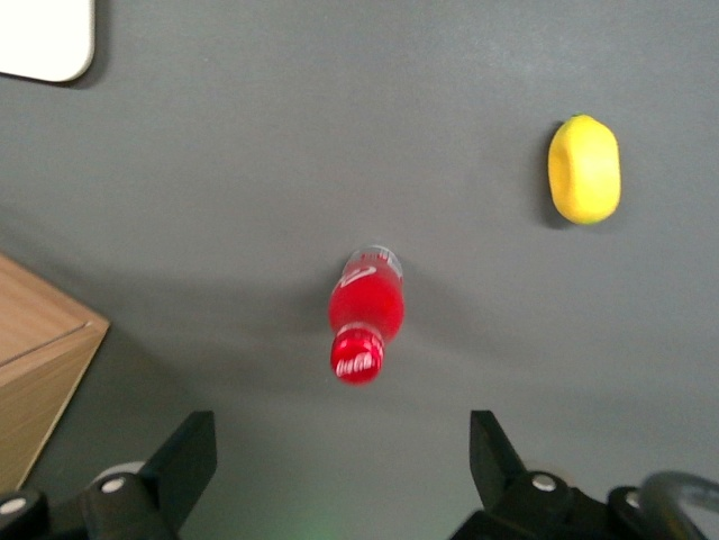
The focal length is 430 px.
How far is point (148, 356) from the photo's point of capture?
1.406 ft

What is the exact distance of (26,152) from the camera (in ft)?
1.27

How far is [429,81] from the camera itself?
14.07 inches

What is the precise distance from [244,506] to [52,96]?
0.44 m

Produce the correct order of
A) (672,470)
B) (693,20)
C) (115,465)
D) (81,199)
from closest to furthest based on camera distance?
(693,20) < (81,199) < (672,470) < (115,465)

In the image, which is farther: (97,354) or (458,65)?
(97,354)

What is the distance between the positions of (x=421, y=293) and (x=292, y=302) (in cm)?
12.1

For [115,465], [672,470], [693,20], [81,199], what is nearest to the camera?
[693,20]

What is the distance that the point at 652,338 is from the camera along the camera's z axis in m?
0.40

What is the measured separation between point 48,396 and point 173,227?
188 mm

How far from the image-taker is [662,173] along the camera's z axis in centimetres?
36.5

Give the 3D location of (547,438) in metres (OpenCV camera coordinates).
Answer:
(0.182, 0.167, 0.427)

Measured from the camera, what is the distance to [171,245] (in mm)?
401

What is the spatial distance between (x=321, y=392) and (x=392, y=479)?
0.399 feet

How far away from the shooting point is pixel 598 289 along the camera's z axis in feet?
1.28

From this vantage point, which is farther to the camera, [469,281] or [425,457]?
[425,457]

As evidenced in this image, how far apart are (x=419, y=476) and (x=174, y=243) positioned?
0.34 metres

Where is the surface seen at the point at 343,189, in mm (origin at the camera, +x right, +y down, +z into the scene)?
(-19, -71, 381)

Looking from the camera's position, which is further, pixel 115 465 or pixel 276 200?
pixel 115 465

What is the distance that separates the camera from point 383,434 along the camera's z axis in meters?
0.43

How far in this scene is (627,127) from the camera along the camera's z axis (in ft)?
1.18

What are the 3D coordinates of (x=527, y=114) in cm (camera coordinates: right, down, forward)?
(13.6, -13.0, 35.9)

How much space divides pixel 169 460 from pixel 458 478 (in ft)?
1.31
